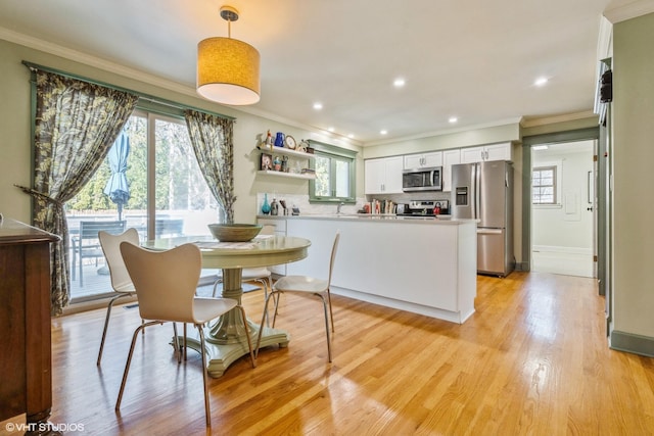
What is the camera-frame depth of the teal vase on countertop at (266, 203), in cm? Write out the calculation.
Edges: (266, 193), (266, 215)
True size parallel to the image plane ≈ 31.5 cm
Apparent size = 215 - 193 = 22 px
Focal length ≈ 310 px
Distance = focal length · true size / apparent size = 310 · 31.5 / 22 = 443.9 cm
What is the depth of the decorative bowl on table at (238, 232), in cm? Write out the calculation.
Edges: (209, 228), (261, 228)
True size parallel to the image plane ≈ 36.8 cm
Apparent size = 261 - 209 = 52 px
Distance = focal length · true size / apparent size = 310 · 36.8 / 52 = 219.4 cm
